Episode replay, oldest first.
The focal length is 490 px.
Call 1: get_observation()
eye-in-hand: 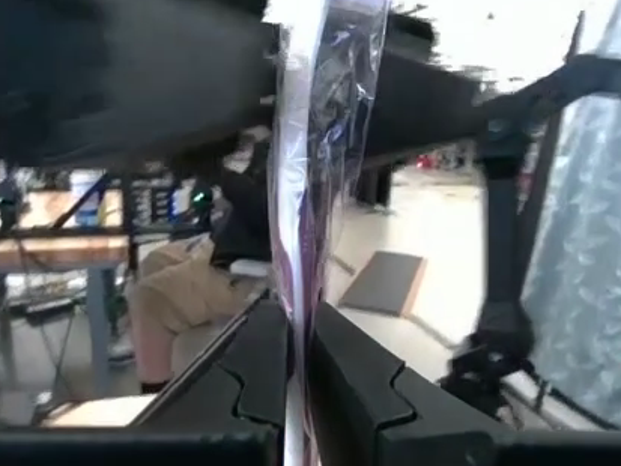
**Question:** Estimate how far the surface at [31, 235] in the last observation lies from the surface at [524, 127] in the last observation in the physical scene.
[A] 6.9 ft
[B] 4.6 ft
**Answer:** B

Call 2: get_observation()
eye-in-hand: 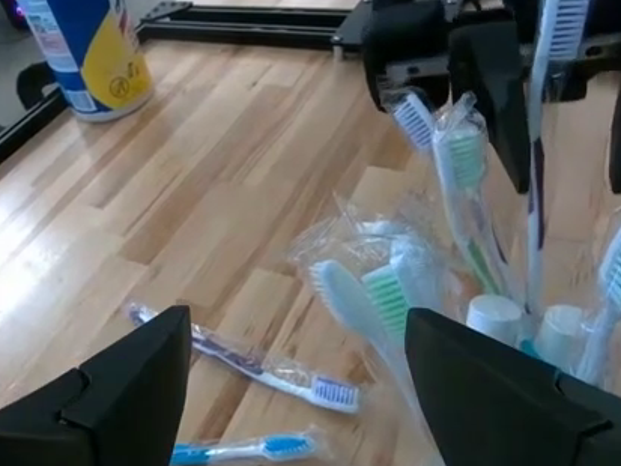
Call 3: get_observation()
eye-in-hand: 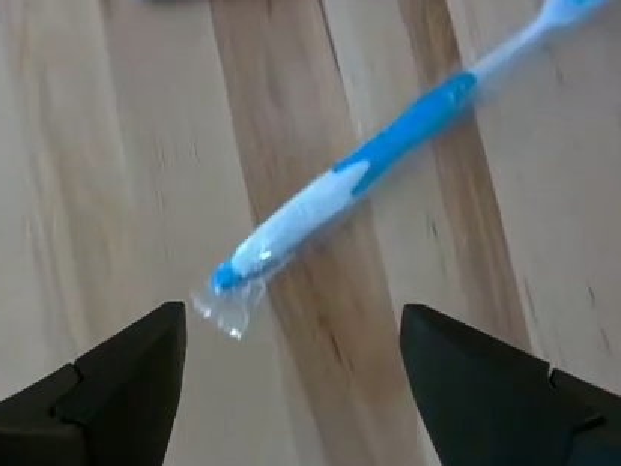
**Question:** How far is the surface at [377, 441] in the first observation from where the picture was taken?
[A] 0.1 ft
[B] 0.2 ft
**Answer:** B

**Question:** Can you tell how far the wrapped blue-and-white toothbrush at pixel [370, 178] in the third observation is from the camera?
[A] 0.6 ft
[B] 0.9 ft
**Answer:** A

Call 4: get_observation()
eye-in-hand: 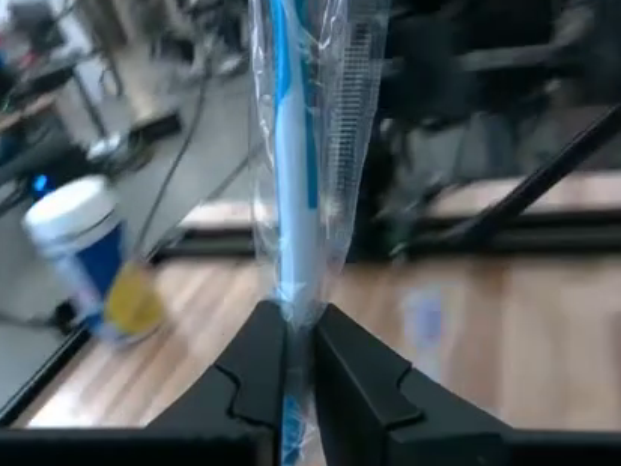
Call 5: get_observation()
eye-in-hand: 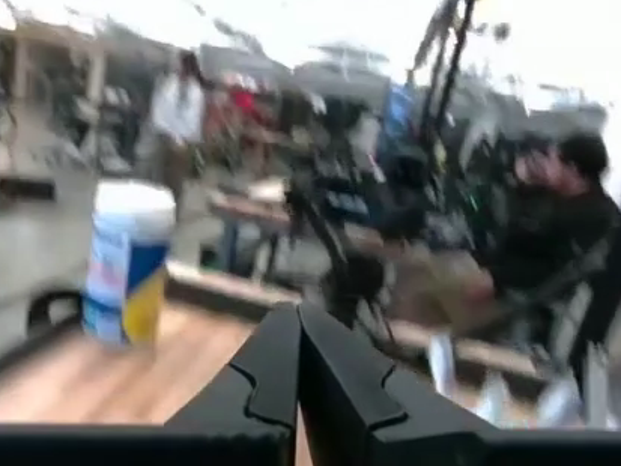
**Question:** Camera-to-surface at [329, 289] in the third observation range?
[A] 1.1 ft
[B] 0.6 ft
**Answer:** B

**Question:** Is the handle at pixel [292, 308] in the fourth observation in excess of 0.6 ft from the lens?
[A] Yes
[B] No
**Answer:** B

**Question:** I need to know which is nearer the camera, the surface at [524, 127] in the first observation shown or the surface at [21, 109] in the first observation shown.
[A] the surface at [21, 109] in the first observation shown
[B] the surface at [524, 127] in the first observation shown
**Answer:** A

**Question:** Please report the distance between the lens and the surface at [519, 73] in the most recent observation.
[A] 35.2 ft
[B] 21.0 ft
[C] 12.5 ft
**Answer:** C

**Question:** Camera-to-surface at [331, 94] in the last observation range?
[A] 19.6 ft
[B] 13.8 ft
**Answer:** B

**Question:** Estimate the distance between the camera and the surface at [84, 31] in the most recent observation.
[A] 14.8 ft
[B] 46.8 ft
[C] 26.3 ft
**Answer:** A

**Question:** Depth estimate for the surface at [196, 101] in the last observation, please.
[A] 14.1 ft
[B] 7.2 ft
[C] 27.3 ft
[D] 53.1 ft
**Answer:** A

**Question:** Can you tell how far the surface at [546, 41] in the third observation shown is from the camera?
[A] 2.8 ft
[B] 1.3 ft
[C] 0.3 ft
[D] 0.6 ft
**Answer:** D

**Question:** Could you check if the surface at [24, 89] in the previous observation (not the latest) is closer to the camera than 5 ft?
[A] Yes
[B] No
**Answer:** B

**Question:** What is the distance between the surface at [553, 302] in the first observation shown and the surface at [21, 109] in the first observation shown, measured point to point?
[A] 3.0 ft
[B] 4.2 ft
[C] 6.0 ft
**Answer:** C

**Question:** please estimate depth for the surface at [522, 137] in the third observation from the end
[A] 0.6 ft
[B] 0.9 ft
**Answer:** A

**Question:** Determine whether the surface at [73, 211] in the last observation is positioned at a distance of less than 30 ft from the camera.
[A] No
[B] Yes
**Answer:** B

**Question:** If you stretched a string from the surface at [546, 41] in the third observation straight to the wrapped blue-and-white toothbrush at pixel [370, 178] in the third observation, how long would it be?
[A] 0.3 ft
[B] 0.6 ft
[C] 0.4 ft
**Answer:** A

